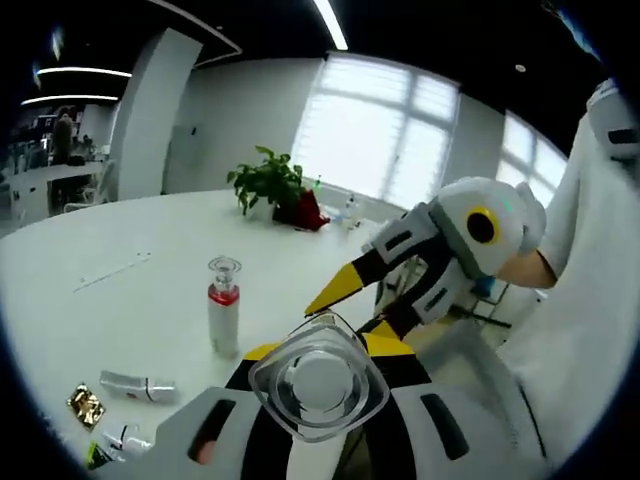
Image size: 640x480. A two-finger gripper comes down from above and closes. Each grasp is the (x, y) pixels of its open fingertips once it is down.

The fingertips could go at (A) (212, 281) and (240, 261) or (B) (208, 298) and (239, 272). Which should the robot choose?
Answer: B

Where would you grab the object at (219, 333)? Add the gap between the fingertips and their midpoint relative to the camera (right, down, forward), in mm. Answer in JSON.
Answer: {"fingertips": [[200, 282], [246, 286]], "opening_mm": 64, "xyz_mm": [-132, 58, 251]}

